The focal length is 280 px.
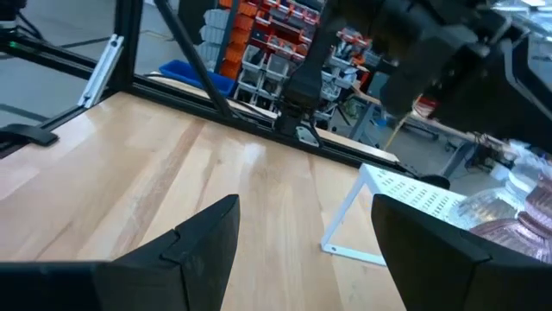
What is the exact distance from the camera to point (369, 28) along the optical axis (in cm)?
23.1

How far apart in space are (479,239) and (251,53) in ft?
7.530

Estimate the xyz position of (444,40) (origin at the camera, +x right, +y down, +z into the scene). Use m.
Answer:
(0.087, -0.060, 0.143)

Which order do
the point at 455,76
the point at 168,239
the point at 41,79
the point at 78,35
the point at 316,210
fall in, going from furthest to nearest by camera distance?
the point at 78,35 > the point at 41,79 > the point at 316,210 > the point at 455,76 > the point at 168,239

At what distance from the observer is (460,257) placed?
6.1 centimetres

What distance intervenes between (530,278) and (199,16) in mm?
3614

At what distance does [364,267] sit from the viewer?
38.3 cm

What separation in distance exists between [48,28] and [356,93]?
2.969 m

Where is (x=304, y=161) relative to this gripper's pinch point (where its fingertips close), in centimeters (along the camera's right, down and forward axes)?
(4.9, -0.9, 48.9)

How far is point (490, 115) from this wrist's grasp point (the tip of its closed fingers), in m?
0.149

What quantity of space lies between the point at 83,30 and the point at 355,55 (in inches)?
112.77

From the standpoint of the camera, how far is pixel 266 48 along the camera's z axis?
2134mm

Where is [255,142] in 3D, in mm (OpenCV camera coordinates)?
(-45, -31, 592)

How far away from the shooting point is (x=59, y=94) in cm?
189.6

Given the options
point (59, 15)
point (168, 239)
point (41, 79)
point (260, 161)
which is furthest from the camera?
point (59, 15)

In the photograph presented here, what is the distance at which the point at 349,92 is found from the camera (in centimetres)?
219.1

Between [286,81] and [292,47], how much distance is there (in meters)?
1.621

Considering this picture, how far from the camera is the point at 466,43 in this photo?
0.156m

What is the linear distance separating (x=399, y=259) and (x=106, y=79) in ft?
1.866

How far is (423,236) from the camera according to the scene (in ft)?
0.242

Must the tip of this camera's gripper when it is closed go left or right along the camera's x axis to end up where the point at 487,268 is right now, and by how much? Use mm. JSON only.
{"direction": "right", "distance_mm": 31}

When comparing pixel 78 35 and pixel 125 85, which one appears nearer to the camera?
pixel 125 85

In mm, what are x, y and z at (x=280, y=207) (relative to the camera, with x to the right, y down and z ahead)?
(6, 79, 430)

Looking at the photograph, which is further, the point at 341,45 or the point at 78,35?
the point at 78,35

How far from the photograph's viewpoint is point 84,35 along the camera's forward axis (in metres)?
2.833

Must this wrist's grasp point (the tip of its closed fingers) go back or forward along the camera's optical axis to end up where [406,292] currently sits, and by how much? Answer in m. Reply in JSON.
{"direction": "back", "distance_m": 0.026}

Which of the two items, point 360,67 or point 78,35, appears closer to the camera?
point 360,67
